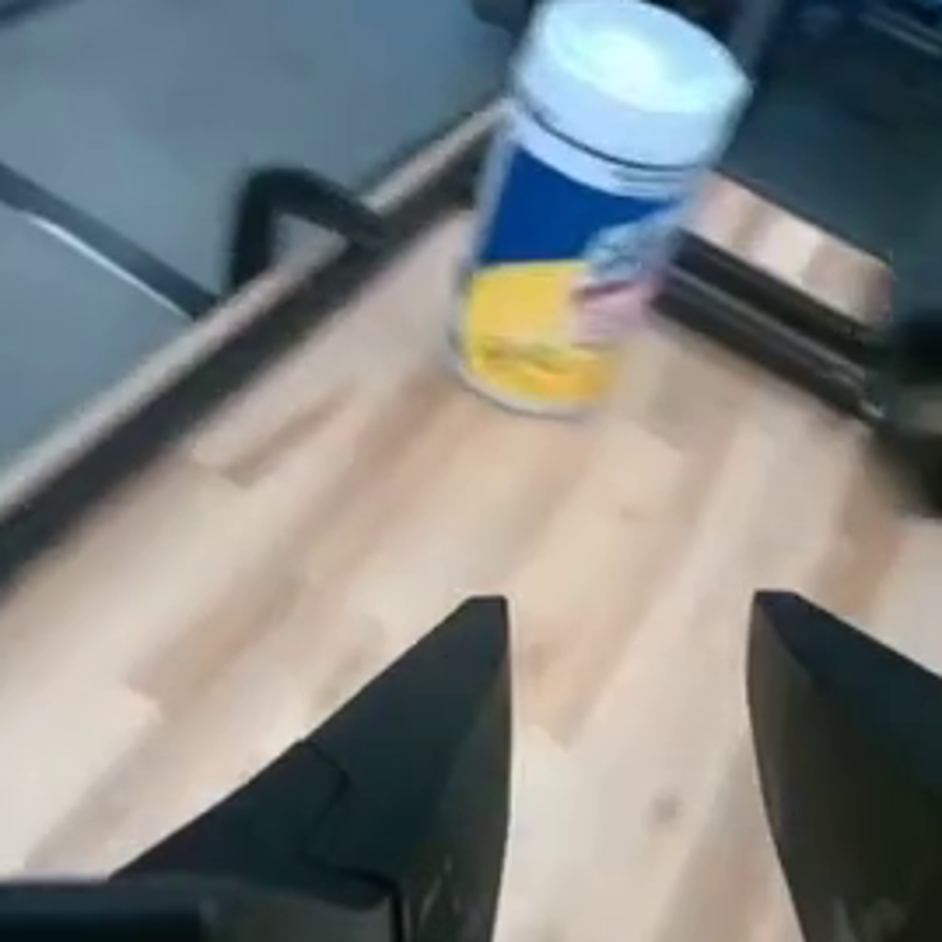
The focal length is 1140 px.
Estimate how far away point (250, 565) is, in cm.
54.2
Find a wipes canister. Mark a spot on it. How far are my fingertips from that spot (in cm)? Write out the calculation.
Where the fingertips would meet: pixel (640, 615), depth: about 11.0 cm
Wipes canister: pixel (625, 96), depth: about 52.5 cm
Ahead = object depth - fingertip depth = 52.5 - 11.0 = 41.5 cm
Right of the fingertips: about 3.1 cm
Down from the fingertips: about -16.8 cm
Total distance = sqrt(ahead^2 + right^2 + down^2) = sqrt(41.5^2 + 3.1^2 + (-16.8)^2) = 44.9 cm
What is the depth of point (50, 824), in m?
0.438
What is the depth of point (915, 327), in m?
0.162
